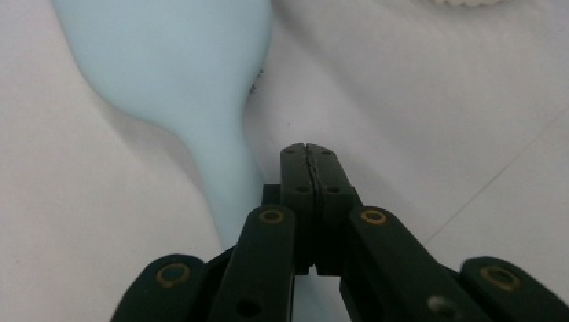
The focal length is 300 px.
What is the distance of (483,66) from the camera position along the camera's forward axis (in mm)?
127

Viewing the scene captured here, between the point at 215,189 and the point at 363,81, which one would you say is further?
the point at 363,81

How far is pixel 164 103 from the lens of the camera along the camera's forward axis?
110mm

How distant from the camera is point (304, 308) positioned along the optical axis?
0.386 ft

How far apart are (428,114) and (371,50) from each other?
36mm

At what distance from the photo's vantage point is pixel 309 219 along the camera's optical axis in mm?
74

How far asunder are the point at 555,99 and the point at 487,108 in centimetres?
2.8

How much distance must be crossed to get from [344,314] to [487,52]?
4.87 inches

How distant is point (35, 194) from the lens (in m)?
0.129

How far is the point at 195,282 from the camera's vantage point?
5.0cm

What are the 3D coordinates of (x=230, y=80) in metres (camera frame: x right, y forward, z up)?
(-0.018, 0.099, 0.027)

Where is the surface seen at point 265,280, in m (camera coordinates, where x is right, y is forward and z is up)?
(-0.003, 0.049, -0.020)

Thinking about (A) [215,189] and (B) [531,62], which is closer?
(A) [215,189]

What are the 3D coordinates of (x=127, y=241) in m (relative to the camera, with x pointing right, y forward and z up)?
(-0.067, 0.126, -0.034)

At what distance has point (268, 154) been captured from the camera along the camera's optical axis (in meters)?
0.127

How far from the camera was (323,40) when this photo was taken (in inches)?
5.12

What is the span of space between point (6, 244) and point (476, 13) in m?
0.227

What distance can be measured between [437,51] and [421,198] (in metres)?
0.063

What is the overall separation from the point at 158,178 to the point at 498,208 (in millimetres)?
142

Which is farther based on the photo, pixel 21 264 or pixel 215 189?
pixel 21 264

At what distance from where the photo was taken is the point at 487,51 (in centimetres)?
12.7
